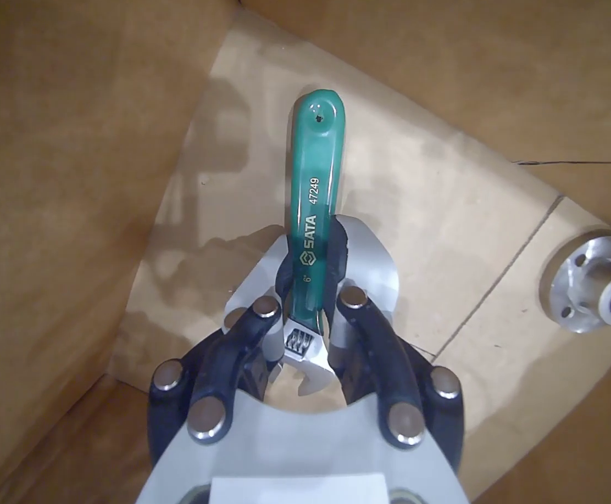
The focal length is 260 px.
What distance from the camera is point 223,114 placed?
132 millimetres

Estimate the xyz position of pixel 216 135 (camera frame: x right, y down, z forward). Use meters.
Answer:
(-0.047, -0.061, 0.135)

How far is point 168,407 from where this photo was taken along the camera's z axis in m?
0.067

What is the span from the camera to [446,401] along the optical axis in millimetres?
66

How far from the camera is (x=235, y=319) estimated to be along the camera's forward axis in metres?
0.089

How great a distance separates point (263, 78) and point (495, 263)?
0.536ft

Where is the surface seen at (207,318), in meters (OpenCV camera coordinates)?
(-0.061, 0.041, 0.169)

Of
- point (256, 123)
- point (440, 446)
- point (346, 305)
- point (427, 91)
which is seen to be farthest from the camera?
point (256, 123)

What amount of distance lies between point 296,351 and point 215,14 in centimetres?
16.1

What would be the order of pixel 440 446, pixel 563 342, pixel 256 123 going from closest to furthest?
pixel 440 446 < pixel 256 123 < pixel 563 342

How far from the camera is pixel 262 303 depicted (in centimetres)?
8.8

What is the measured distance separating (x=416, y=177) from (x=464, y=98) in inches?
1.71

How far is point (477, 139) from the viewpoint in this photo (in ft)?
0.419

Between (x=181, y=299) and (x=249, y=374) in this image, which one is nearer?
(x=249, y=374)

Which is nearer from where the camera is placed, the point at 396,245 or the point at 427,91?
the point at 427,91

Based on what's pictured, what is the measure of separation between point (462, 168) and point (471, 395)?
0.150 meters

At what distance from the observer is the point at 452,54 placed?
0.081m

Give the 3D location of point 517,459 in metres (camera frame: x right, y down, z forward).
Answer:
(0.168, 0.167, 0.195)

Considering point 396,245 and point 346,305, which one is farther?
point 396,245

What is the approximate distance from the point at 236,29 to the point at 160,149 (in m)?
0.070

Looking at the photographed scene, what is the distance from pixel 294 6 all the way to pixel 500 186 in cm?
13.4

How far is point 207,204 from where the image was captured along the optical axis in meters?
0.147

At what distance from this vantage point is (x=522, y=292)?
0.150 metres
